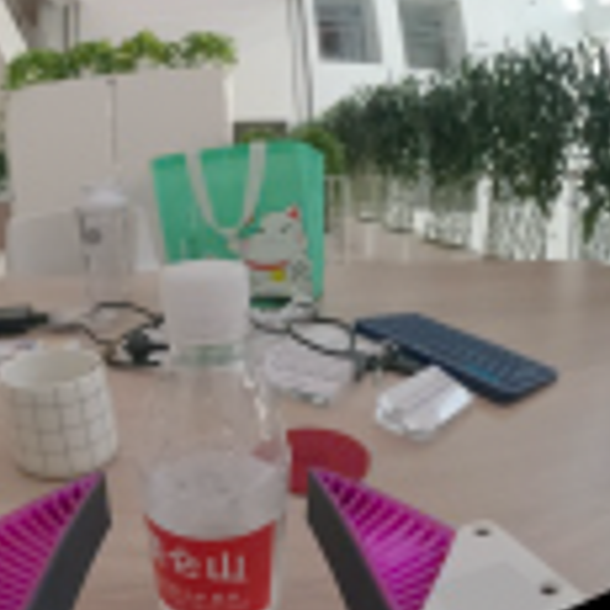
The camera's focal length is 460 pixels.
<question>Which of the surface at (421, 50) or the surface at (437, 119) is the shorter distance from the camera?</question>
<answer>the surface at (437, 119)</answer>
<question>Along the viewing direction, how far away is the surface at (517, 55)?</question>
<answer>approx. 2.15 meters</answer>
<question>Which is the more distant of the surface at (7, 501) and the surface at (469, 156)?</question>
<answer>the surface at (469, 156)</answer>
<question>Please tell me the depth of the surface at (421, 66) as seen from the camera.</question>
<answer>approx. 5.10 meters</answer>
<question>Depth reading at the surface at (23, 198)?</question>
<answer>approx. 2.37 meters</answer>
